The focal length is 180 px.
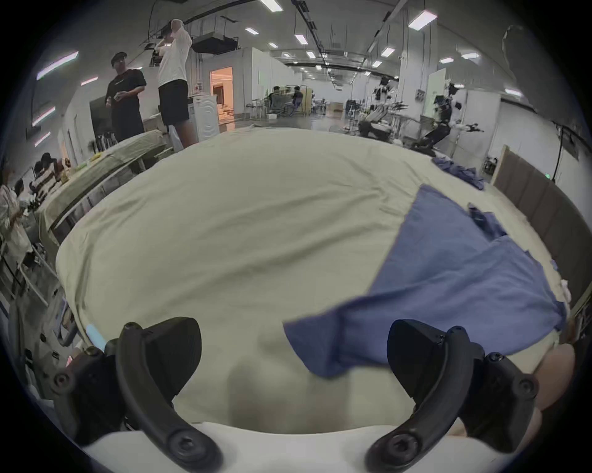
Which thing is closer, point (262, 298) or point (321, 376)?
point (321, 376)

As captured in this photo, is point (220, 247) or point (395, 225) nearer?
point (220, 247)

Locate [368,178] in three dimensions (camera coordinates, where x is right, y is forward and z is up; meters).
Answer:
(0.162, 0.356, 0.133)

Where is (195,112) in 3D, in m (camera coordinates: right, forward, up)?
(-1.351, 1.693, 1.682)

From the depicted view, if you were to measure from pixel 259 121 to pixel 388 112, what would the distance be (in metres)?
3.880

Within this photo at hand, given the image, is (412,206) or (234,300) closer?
(234,300)

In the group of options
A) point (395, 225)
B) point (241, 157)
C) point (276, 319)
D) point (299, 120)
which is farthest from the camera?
point (299, 120)

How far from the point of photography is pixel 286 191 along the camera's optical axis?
0.287 metres

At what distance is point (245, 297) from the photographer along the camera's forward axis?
5.86 inches

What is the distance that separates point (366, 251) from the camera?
0.631ft

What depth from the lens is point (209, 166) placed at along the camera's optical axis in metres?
0.392

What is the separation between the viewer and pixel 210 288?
15.3 cm

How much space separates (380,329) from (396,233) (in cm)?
14.0

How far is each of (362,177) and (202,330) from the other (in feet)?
1.268

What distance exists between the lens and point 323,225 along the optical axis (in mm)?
224

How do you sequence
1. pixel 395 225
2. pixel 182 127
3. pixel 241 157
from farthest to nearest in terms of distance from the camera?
pixel 182 127 > pixel 241 157 > pixel 395 225

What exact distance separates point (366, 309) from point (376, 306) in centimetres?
1.1

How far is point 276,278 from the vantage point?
16.5 cm

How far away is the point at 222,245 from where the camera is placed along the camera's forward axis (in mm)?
192

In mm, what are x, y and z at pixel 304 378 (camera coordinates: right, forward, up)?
(6, 102, -105)

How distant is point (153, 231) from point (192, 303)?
15.0cm

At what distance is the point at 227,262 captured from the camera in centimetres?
17.5

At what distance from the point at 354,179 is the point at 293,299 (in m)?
0.290
